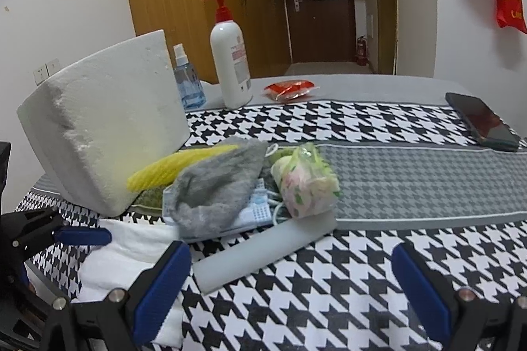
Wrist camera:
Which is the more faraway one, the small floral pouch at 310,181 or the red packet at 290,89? the red packet
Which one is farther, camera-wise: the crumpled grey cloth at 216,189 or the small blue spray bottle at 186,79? the small blue spray bottle
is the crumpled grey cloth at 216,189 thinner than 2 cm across nope
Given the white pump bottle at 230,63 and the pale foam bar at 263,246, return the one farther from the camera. the white pump bottle
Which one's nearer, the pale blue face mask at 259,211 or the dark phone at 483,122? the pale blue face mask
